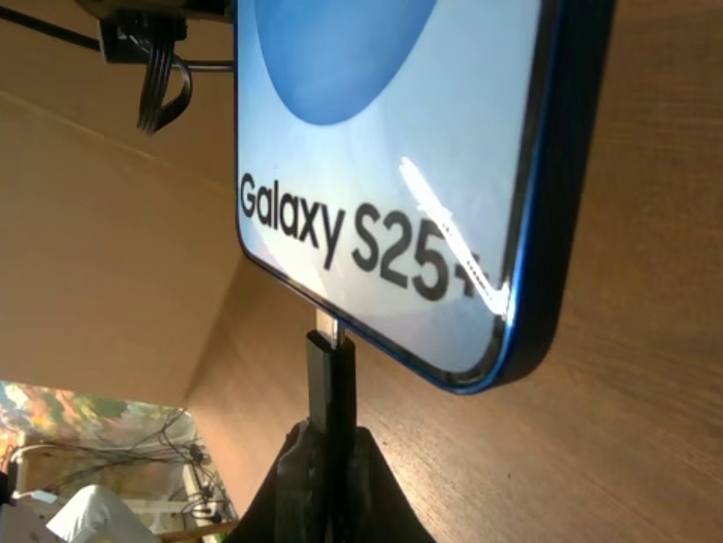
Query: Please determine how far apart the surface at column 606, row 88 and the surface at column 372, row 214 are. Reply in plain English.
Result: About 16.7 in, straight-line.
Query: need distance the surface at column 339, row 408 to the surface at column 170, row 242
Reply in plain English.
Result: They're about 30.3 in apart.
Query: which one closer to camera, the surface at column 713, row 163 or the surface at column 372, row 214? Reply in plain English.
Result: It looks like the surface at column 372, row 214 is nearer.
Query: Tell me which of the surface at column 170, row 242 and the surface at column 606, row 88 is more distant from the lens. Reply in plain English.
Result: The surface at column 170, row 242 lies farther out.
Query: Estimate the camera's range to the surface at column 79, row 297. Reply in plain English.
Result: Roughly 29.5 in.
